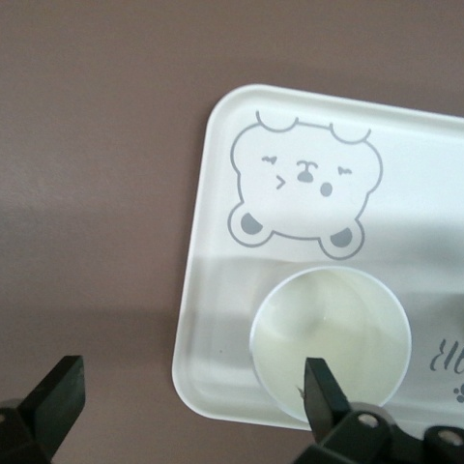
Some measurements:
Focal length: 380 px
Seen from the hand camera, aiming at the tray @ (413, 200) calls for a shift up.
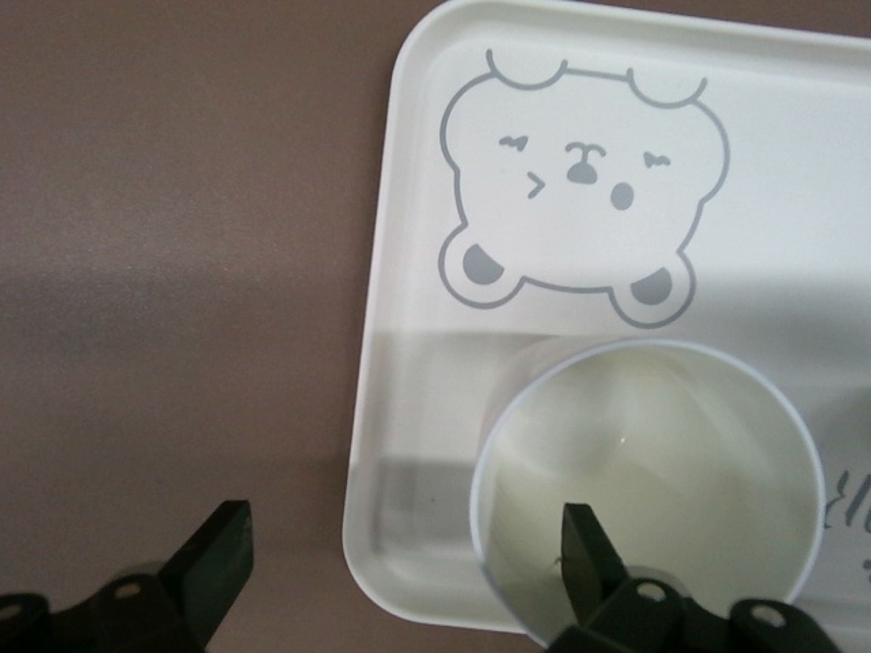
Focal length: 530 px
Seen from the hand camera, aiming at the tray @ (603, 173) calls for a shift up.
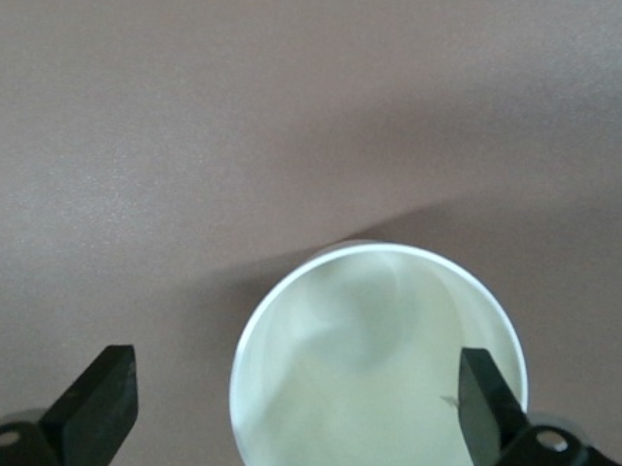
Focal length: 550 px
Seen from the hand camera, aiming at the cup calls for a shift down.
